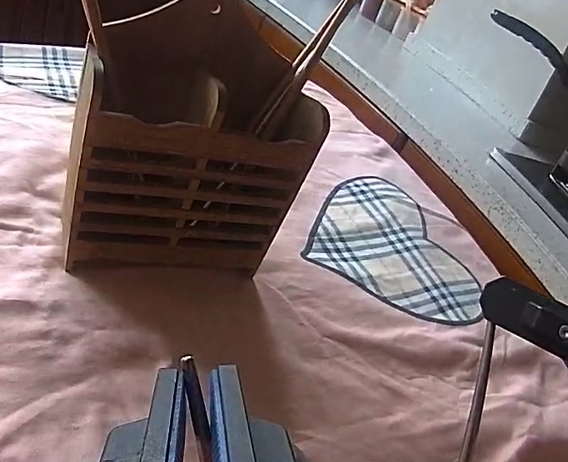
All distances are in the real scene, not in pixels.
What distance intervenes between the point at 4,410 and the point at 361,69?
70.0 centimetres

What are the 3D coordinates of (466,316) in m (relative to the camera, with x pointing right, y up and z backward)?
(0.169, -0.075, -0.446)

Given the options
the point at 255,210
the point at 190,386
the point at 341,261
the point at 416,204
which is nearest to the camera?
the point at 190,386

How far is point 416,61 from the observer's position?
1.024 metres

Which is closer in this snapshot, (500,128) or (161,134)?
(161,134)

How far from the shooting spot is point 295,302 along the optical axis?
1.243 ft

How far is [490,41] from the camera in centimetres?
91.8

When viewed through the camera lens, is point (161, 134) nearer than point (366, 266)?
Yes

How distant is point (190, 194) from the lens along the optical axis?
1.020 ft

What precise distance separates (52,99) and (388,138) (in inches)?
18.74

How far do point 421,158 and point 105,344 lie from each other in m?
0.524

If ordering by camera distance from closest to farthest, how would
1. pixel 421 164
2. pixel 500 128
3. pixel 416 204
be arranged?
pixel 416 204 → pixel 421 164 → pixel 500 128

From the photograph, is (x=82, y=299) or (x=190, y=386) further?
(x=82, y=299)

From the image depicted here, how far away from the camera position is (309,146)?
0.320 meters

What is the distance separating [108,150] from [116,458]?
0.216 m

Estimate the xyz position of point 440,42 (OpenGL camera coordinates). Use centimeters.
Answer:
(34.8, 39.8, -102.0)

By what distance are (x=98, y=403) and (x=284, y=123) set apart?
0.214 meters

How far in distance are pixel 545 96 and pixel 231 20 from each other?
74.7 cm

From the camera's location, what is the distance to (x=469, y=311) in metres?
0.453

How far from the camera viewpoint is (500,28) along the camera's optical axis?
2.940 feet

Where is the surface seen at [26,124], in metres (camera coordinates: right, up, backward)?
(-0.225, 0.097, -0.408)

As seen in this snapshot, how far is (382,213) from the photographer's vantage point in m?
0.523

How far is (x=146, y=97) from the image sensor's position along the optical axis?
31.3cm
